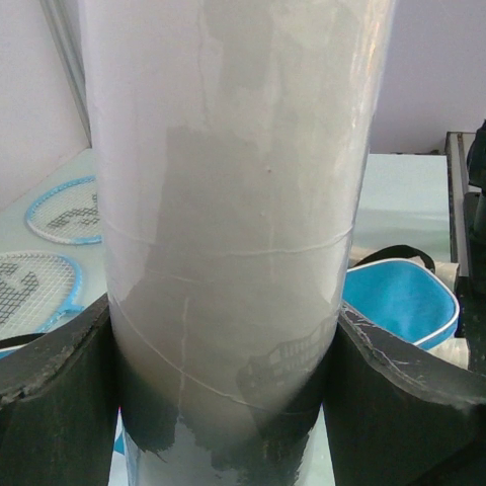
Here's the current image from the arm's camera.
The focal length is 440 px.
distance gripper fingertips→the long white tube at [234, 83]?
9.3 centimetres.
